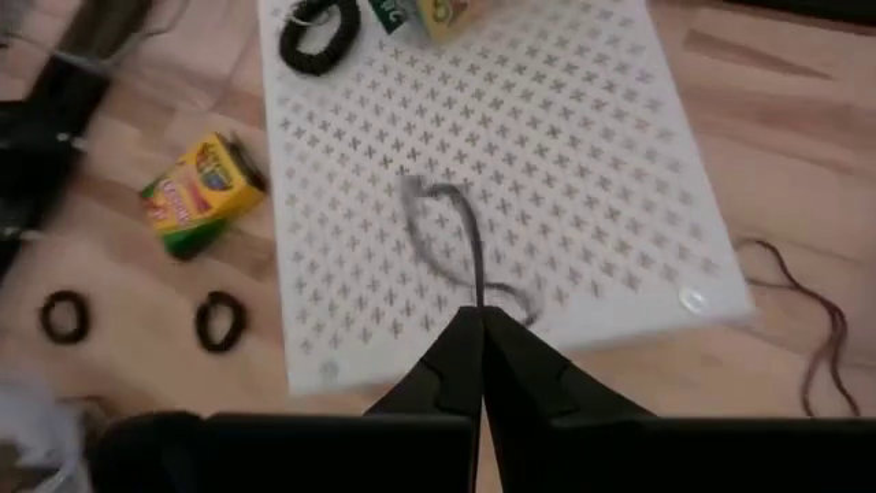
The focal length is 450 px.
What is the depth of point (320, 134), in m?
0.25
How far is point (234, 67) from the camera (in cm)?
45.8
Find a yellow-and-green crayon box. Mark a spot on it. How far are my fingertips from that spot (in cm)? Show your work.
Where the fingertips would meet: pixel (481, 324), depth: about 10.9 cm
Yellow-and-green crayon box: pixel (211, 186), depth: about 39.9 cm
Forward = object depth - fingertip depth = 39.9 - 10.9 = 29.0 cm
Right of the fingertips: about -21.4 cm
Down from the fingertips: about -7.4 cm
Straight-line distance = sqrt(forward^2 + right^2 + down^2) = sqrt(29.0^2 + (-21.4)^2 + (-7.4)^2) = 36.8 cm
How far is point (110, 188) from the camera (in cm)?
46.3
